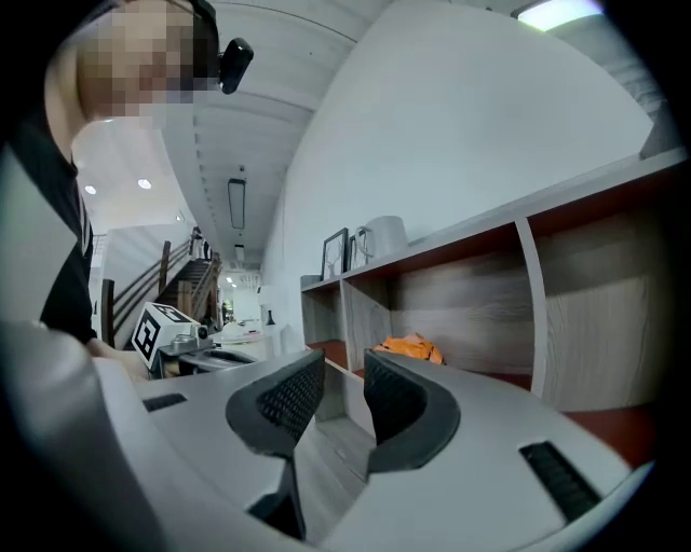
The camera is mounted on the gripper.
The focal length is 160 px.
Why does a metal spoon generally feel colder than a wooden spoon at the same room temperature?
Metal conducts heat away from the hand more quickly than wood does.

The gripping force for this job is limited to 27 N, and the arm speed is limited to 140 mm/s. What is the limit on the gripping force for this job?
27 N

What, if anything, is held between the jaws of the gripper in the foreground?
Nothing

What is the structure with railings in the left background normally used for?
Moving between floors

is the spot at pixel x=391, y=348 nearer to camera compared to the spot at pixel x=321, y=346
yep

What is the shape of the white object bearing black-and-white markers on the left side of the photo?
Roughly a cube

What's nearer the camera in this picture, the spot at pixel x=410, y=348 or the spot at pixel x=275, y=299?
spot at pixel x=410, y=348

